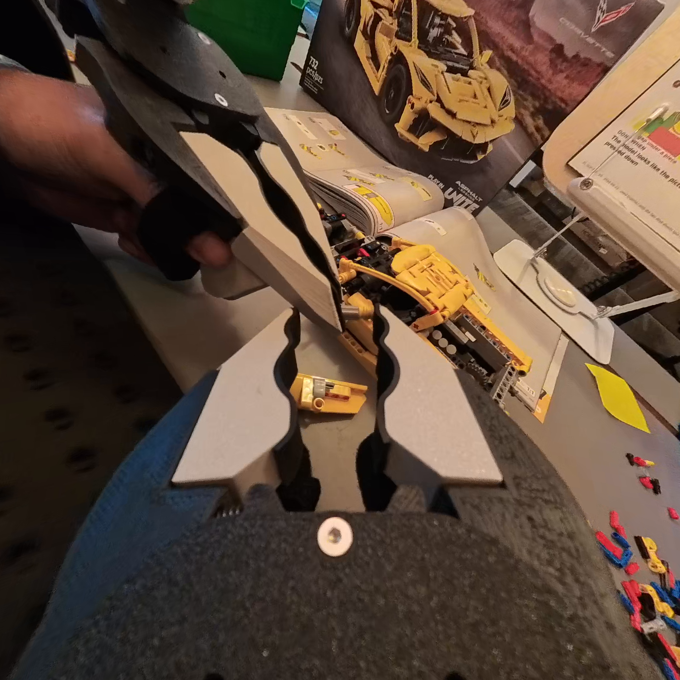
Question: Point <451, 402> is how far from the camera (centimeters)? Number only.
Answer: 8

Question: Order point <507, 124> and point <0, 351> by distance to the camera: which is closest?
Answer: point <0, 351>

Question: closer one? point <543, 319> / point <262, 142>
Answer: point <262, 142>

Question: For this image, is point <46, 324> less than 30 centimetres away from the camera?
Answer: yes

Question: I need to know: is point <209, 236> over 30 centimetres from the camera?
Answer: no

